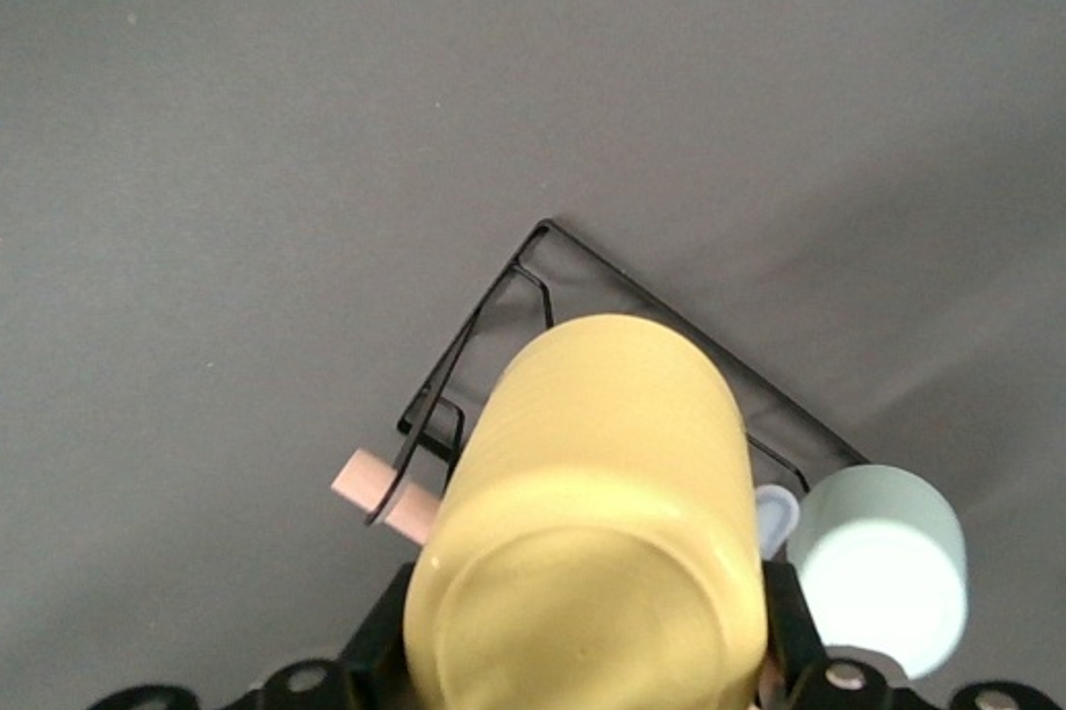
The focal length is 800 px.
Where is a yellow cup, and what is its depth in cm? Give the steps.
Pixel: (583, 614)
Edges: (443, 502), (763, 632)
Size in pixels = sqrt((763 - 443)**2 + (632 - 502)**2) = 345 px
True size ~ 5.6 cm
Depth = focal length * true size / size in pixels = 800 * 5.6 / 345 = 13.0 cm
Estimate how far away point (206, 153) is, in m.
0.36
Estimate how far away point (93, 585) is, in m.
0.43
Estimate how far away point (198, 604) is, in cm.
43.4
